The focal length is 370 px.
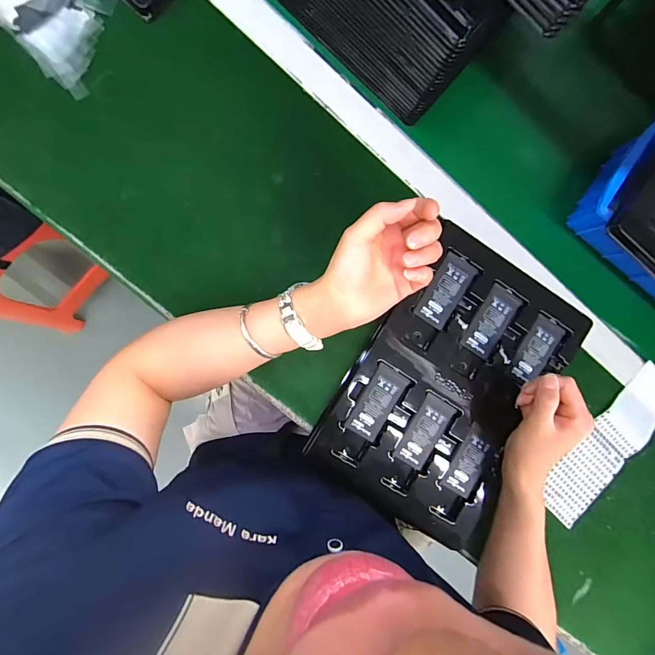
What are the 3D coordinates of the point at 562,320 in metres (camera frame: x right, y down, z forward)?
(0.289, -0.009, 0.455)

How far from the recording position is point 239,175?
431 millimetres

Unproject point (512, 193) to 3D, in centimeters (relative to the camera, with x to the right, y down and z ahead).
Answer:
(31.0, -22.4, 61.7)

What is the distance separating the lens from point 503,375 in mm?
458

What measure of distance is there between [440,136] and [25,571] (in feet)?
2.319

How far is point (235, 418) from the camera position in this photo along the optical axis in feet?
1.806

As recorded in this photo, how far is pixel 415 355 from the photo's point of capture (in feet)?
1.436

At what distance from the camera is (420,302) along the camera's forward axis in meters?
0.439

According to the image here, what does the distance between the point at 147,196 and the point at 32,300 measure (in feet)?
3.036

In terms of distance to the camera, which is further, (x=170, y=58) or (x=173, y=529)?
(x=170, y=58)

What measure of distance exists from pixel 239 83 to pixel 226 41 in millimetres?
45

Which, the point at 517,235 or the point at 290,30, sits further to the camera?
the point at 517,235

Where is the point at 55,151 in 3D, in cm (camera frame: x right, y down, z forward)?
(-28.7, -18.6, 38.9)

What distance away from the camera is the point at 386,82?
1.355 ft

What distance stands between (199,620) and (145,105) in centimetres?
47.2

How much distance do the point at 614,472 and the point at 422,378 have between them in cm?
28.8

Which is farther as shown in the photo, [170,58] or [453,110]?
[453,110]

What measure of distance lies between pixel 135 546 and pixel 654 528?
602mm

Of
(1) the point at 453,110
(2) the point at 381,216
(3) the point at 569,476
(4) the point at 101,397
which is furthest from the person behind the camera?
(1) the point at 453,110

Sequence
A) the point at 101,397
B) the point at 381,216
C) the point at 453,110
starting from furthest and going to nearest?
1. the point at 453,110
2. the point at 101,397
3. the point at 381,216

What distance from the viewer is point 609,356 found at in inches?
18.84

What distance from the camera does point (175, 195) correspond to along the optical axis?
0.423 metres

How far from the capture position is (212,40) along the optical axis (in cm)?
41.5
